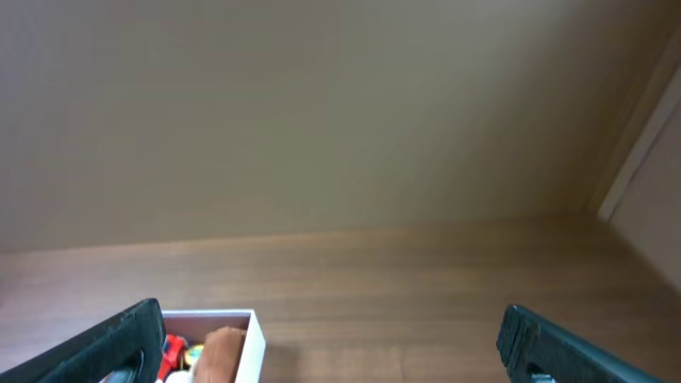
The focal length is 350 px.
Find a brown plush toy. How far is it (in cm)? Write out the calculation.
Pixel: (220, 354)
Opposite edges: (201, 352), (239, 361)
Span in pixels = √((239 − 201)² + (361 − 352)²) = 39 px
Physical span ≈ 5.1 cm
Depth = focal length × physical span ÷ span in pixels = 350 × 5.1 ÷ 39 = 45.8 cm
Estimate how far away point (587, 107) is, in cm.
60.5
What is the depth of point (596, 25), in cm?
52.4
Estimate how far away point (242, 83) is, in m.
0.571
